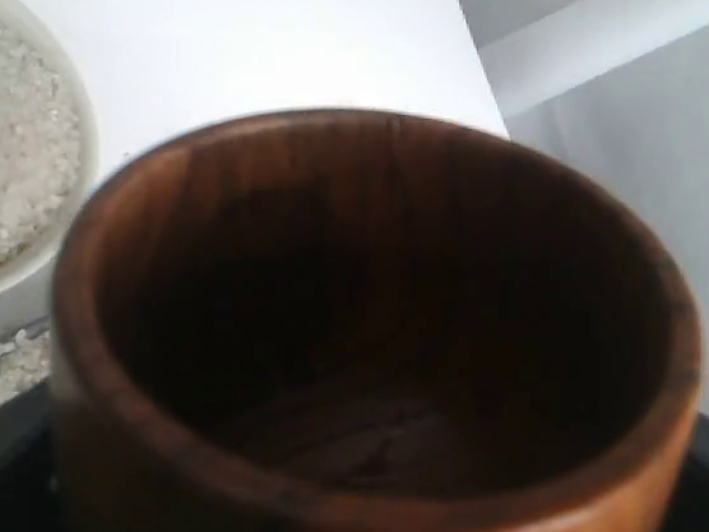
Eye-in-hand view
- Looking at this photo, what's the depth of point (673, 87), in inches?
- 21.9 inches
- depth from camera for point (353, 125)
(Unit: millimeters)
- 99 millimeters
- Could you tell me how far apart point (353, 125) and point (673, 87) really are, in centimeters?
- 55.3 centimeters
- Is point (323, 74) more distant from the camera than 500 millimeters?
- nope
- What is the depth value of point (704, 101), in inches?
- 21.3 inches
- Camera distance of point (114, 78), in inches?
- 11.7 inches
